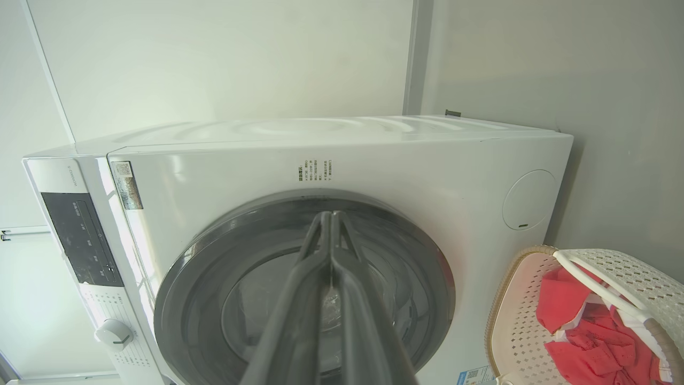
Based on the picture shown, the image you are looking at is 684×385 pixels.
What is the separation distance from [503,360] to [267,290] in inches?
17.99

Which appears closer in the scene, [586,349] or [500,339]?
[586,349]

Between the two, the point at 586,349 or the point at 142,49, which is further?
the point at 142,49

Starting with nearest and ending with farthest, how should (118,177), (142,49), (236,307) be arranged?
(118,177), (236,307), (142,49)

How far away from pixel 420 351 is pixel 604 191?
40.8 centimetres

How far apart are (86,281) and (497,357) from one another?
0.734m

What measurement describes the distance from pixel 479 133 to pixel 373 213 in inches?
9.55

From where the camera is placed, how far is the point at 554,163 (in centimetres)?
43.4

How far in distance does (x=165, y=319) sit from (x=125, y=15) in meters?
0.861

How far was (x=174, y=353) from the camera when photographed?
0.424 m

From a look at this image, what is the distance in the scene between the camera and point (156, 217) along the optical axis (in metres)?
0.371

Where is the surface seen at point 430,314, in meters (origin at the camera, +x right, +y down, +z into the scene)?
(0.152, 0.176, 0.460)

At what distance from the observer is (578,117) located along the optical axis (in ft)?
1.446

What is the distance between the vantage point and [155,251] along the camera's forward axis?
390mm

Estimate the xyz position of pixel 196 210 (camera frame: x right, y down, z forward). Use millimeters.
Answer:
(-210, -4, 377)

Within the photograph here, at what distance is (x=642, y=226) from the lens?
359 millimetres

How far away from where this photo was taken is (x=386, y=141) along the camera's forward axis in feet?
1.291

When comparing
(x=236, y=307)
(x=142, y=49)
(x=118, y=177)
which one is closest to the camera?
(x=118, y=177)

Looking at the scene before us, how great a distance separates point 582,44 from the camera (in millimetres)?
422

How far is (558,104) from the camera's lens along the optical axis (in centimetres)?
47.5

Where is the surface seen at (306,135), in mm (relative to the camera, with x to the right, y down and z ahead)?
(-62, -132, 443)

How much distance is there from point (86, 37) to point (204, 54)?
0.332 meters

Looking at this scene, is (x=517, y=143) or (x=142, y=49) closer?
(x=517, y=143)
